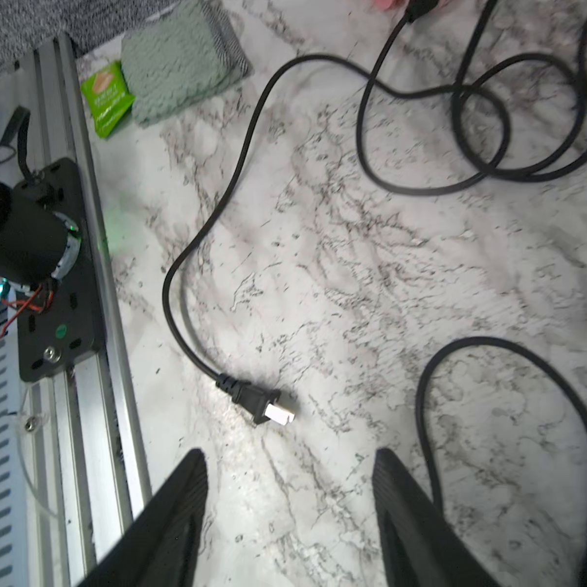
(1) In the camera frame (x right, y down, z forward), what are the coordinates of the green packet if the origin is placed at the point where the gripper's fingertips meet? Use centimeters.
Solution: (-19.6, -24.0, 25.1)
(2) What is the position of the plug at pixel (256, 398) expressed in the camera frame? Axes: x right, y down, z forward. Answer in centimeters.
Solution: (-2.2, 6.5, 20.2)
